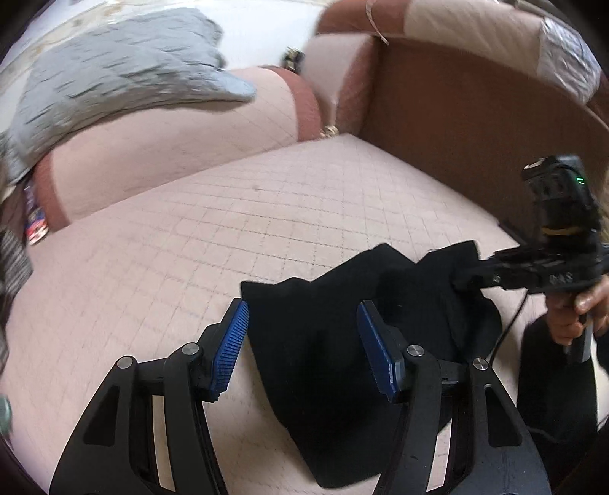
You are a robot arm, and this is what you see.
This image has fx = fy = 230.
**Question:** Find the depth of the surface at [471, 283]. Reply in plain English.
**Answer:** Looks like 171 millimetres.

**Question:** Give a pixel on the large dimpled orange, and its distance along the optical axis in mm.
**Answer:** I don't see any large dimpled orange in this image.

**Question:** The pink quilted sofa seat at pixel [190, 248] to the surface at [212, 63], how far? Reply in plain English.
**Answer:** Close to 395 millimetres.

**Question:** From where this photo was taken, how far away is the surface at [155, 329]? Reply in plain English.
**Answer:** It's about 207 millimetres away.

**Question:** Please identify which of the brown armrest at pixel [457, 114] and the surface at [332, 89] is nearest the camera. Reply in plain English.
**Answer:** The brown armrest at pixel [457, 114] is closest.

